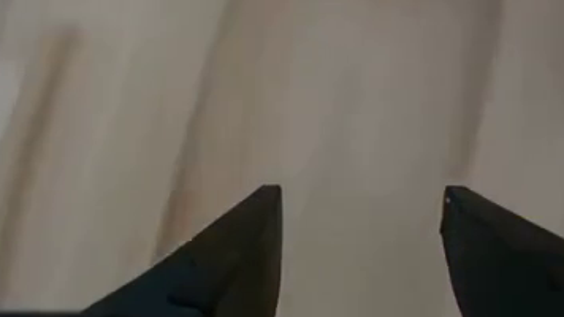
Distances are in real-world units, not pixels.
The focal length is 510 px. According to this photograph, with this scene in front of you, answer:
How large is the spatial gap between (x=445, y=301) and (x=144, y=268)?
0.143 metres

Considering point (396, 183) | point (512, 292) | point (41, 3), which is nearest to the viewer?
point (512, 292)

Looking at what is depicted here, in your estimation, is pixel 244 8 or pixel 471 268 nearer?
pixel 471 268

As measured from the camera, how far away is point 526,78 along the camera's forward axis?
0.788ft

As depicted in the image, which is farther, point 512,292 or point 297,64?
point 297,64

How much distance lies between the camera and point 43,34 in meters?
0.270

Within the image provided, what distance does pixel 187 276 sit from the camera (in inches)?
2.72

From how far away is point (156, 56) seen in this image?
26.3cm

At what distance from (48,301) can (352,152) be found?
0.534 feet

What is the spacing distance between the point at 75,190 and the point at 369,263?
0.485ft

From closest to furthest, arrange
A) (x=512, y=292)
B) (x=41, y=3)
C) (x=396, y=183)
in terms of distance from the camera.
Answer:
(x=512, y=292), (x=396, y=183), (x=41, y=3)

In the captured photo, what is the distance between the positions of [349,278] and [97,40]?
173 millimetres

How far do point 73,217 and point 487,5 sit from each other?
0.230 metres

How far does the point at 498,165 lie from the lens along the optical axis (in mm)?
239

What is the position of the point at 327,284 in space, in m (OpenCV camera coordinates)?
(0.022, 0.059, 0.244)

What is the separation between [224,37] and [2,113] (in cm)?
11.9

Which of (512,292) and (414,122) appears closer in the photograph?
(512,292)

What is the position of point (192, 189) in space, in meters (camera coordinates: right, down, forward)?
(-0.043, 0.015, 0.255)

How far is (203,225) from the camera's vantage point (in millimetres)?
253

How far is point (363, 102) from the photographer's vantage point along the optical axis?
249 mm

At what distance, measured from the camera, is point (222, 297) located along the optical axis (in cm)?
6.5

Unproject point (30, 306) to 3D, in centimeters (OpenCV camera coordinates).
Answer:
(-12.0, 7.1, 26.0)

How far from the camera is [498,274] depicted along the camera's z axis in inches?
3.11
